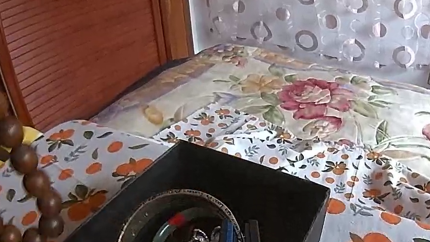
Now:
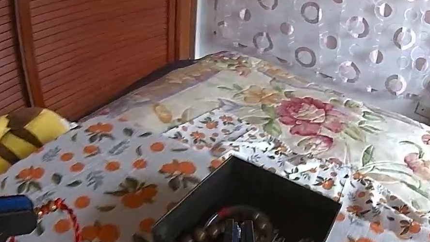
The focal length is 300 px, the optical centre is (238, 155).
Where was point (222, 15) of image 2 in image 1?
[215, 11]
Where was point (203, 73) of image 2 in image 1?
[197, 68]
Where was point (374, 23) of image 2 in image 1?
out of view
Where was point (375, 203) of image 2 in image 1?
[395, 184]
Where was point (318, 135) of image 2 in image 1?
[324, 116]
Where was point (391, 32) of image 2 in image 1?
[391, 2]
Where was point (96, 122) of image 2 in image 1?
[59, 129]
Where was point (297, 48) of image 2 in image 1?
[296, 32]
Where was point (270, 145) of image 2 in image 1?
[271, 134]
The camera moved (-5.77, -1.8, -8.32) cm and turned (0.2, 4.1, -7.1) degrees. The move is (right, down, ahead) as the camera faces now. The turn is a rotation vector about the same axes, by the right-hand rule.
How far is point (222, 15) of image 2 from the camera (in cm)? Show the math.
Match in image 1: (215, 11)
Lens distortion: too large to triangulate
Estimated depth ≈ 211.8 cm
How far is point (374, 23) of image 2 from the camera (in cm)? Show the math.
Match in image 1: out of view, so can't triangulate
Estimated depth ≈ 164.6 cm
